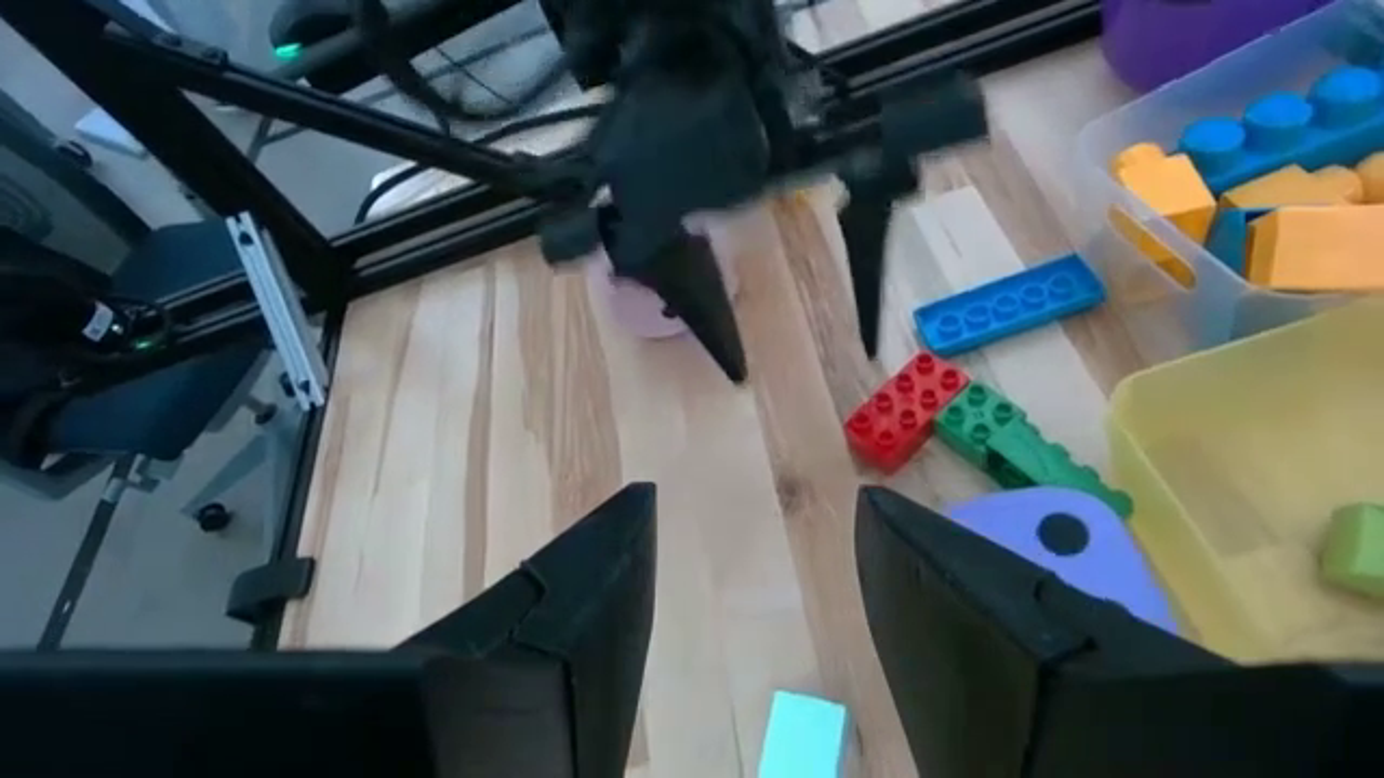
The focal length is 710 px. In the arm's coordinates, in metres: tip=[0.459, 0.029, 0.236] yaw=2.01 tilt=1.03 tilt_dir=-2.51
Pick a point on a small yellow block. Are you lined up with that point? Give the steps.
Small yellow block: pixel (1313, 245)
Where the gripper would land if it went straight down: (894, 769)
Error right in the picture ~ 0.190 m
Error up in the picture ~ 0.155 m
Picture right, in the arm's axes = (cos(yaw), sin(yaw)) = (cos(2.01), sin(2.01)) = (-0.425, 0.905)
Picture up, in the arm's axes = (-sin(yaw), cos(yaw)) = (-0.905, -0.425)
Move = error right * picture right + error up * picture up = 0.190 * (-0.425, 0.905) + 0.155 * (-0.905, -0.425) = (-0.221, 0.106) m
New position = tip + move = (0.459, 0.029) + (-0.221, 0.106) = (0.238, 0.135) m
Distance to move = sqrt((-0.221)**2 + 0.106**2) = 0.245 m
Lined up (within 0.02 m)? 0.245 >= 0.02, so no
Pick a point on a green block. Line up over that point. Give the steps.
Green block: pixel (1352, 550)
Where the gripper would land if it went straight down: (894, 769)
Error right in the picture ~ 0.188 m
Error up in the picture ~ 0.065 m
Picture right, in the arm's axes = (cos(yaw), sin(yaw)) = (cos(2.01), sin(2.01)) = (-0.425, 0.905)
Picture up, in the arm's axes = (-sin(yaw), cos(yaw)) = (-0.905, -0.425)
Move = error right * picture right + error up * picture up = 0.188 * (-0.425, 0.905) + 0.065 * (-0.905, -0.425) = (-0.139, 0.143) m
New position = tip + move = (0.459, 0.029) + (-0.139, 0.143) = (0.320, 0.172) m
Distance to move = sqrt((-0.139)**2 + 0.143**2) = 0.199 m
Lined up already (within 0.02 m)? 0.199 >= 0.02, so no
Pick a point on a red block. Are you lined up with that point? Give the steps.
Red block: pixel (892, 420)
Where the gripper would land if it went straight down: (894, 769)
Error right in the picture ~ 0.026 m
Error up in the picture ~ 0.158 m
Picture right, in the arm's axes = (cos(yaw), sin(yaw)) = (cos(2.01), sin(2.01)) = (-0.425, 0.905)
Picture up, in the arm's axes = (-sin(yaw), cos(yaw)) = (-0.905, -0.425)
Move = error right * picture right + error up * picture up = 0.026 * (-0.425, 0.905) + 0.158 * (-0.905, -0.425) = (-0.154, -0.044) m
New position = tip + move = (0.459, 0.029) + (-0.154, -0.044) = (0.305, -0.015) m
Distance to move = sqrt((-0.154)**2 + (-0.044)**2) = 0.160 m
Lined up (within 0.02 m)? 0.160 >= 0.02, so no
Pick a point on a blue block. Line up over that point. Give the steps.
Blue block: pixel (1054, 290)
Where the gripper would land if it went straight down: (894, 769)
Error right in the picture ~ 0.125 m
Error up in the picture ~ 0.225 m
Picture right, in the arm's axes = (cos(yaw), sin(yaw)) = (cos(2.01), sin(2.01)) = (-0.425, 0.905)
Picture up, in the arm's axes = (-sin(yaw), cos(yaw)) = (-0.905, -0.425)
Move = error right * picture right + error up * picture up = 0.125 * (-0.425, 0.905) + 0.225 * (-0.905, -0.425) = (-0.257, 0.018) m
New position = tip + move = (0.459, 0.029) + (-0.257, 0.018) = (0.202, 0.047) m
Distance to move = sqrt((-0.257)**2 + 0.018**2) = 0.258 m
Lined up already (within 0.02 m)? 0.258 >= 0.02, so no
